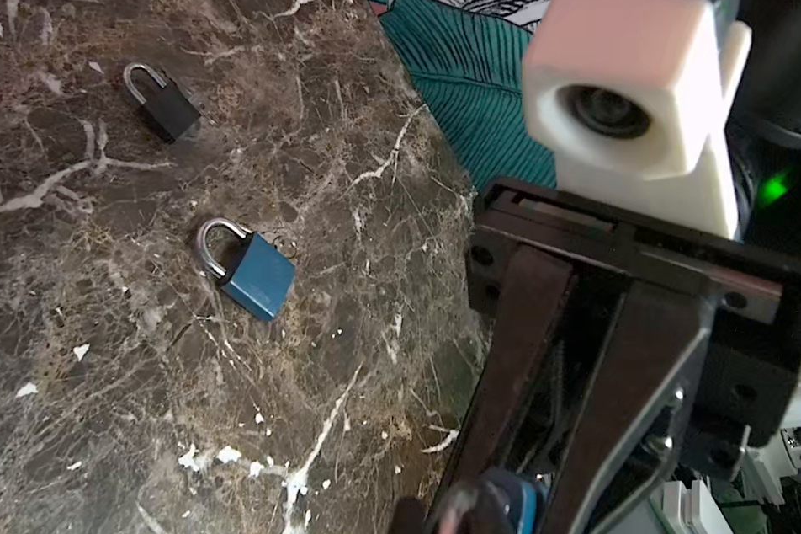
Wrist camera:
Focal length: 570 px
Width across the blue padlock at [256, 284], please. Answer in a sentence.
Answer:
My estimate is 4 cm.
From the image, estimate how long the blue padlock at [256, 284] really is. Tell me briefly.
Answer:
Around 7 cm, longest side.
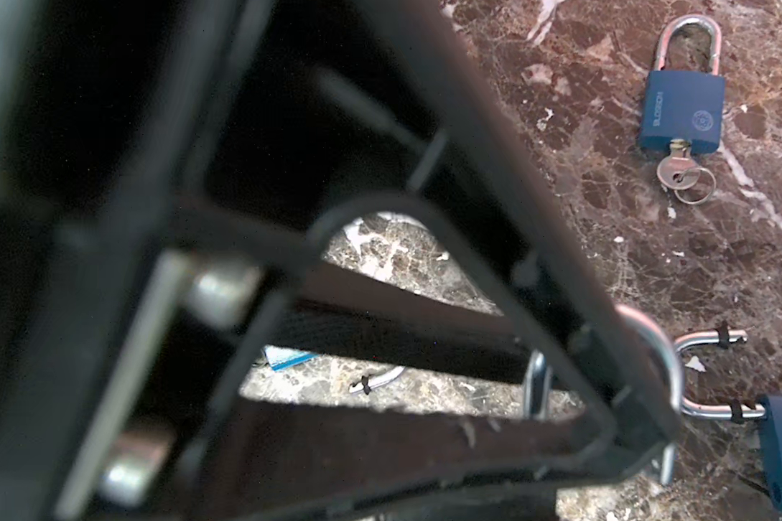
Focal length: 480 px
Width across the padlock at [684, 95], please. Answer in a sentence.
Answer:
My estimate is 4 cm.
